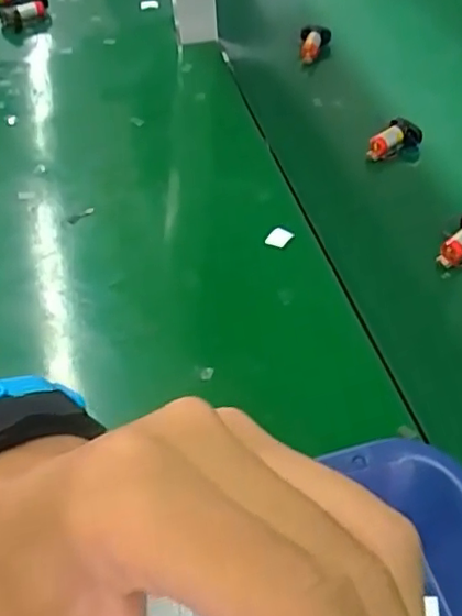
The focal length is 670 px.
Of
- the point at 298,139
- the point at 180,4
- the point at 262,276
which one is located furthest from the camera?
the point at 180,4

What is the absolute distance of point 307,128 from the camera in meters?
0.614

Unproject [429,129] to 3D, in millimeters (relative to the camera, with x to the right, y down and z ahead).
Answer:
(181, -163, 585)

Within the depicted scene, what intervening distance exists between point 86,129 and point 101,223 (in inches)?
5.28

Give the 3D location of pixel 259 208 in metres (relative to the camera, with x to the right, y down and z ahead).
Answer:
(0.022, -0.080, 0.527)

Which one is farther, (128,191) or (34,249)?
(128,191)

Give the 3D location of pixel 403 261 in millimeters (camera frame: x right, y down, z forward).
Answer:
(141, -39, 539)

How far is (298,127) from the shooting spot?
621mm

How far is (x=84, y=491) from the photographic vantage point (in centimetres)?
13.1

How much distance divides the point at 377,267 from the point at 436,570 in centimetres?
26.9

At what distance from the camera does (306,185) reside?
0.581 metres

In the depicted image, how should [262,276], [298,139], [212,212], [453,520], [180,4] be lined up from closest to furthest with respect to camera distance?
[453,520], [262,276], [212,212], [298,139], [180,4]

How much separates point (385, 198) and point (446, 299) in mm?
101

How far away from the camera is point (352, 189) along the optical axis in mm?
567

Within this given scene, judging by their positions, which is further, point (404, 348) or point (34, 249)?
point (404, 348)

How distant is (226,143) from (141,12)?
0.869ft

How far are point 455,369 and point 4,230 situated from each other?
1.190 feet

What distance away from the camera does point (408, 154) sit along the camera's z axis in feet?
1.865

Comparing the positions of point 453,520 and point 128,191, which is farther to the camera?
point 128,191

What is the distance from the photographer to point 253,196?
540mm

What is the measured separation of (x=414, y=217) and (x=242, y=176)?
149 mm

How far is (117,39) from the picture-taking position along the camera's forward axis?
0.712 metres

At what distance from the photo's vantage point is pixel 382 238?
21.51 inches
